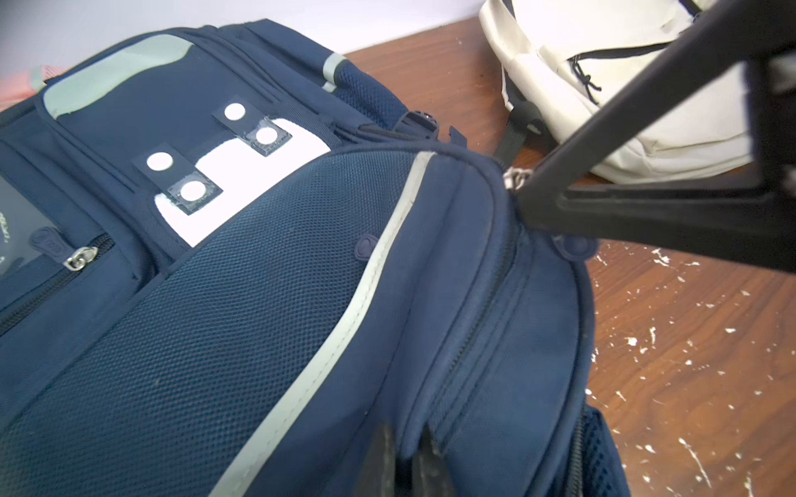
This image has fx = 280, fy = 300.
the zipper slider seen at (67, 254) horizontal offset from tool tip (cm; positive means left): +18.1
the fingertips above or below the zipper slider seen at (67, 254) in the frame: below
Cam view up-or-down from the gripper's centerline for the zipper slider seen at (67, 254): up
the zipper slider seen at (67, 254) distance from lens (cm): 15.3
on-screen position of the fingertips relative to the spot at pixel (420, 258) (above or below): below
